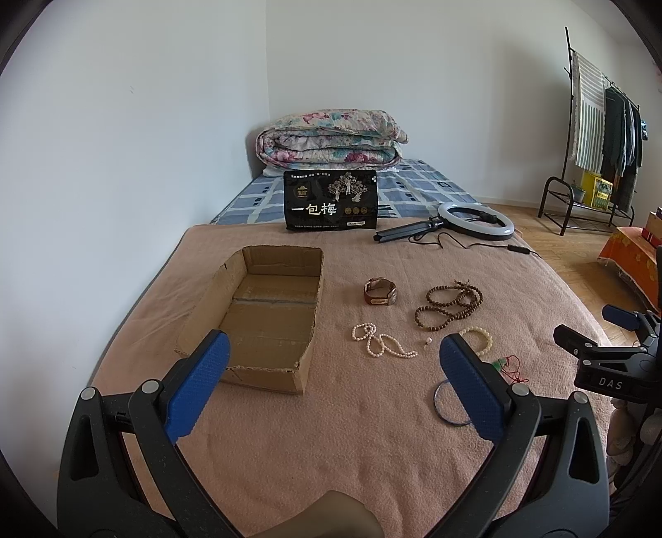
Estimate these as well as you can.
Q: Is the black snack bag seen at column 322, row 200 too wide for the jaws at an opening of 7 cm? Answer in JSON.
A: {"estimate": true}
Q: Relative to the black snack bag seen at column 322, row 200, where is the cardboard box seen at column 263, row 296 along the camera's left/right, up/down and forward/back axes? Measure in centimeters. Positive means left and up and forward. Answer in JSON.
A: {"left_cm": 9.9, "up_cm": -21.1, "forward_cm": -18.8}
